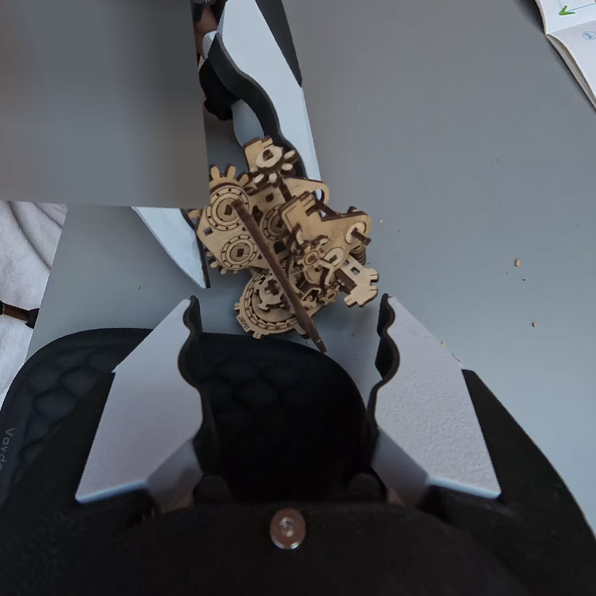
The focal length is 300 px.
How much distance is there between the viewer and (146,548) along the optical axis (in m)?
0.04

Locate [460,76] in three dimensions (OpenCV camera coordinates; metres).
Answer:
(0.106, -0.143, 0.212)

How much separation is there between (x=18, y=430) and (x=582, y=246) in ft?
0.99

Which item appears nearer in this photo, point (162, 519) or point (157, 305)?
point (162, 519)

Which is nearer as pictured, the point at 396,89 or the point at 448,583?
the point at 448,583

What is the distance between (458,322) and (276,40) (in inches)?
6.36

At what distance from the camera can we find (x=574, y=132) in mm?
192

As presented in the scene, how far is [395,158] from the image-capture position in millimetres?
194

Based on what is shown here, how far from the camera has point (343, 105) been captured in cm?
21.0

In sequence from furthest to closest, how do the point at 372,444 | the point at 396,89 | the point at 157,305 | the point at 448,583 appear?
the point at 396,89, the point at 157,305, the point at 372,444, the point at 448,583

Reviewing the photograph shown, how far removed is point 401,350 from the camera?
9.5 cm

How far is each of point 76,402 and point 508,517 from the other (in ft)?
0.55

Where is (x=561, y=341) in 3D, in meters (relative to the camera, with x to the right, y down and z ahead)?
(0.132, 0.024, 0.152)

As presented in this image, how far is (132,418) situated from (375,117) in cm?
21.8

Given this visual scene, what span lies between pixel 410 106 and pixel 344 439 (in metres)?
0.21

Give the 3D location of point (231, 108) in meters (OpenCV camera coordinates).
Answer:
(-0.038, -0.104, 0.176)

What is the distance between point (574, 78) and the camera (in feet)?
0.68

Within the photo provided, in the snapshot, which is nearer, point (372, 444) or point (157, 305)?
point (372, 444)

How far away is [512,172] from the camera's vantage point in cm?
18.6

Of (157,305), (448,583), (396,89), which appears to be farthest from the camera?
(396,89)

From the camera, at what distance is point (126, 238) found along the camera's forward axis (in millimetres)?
188

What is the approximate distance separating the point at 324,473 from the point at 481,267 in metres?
0.14

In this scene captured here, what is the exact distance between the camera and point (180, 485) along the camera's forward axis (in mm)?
64
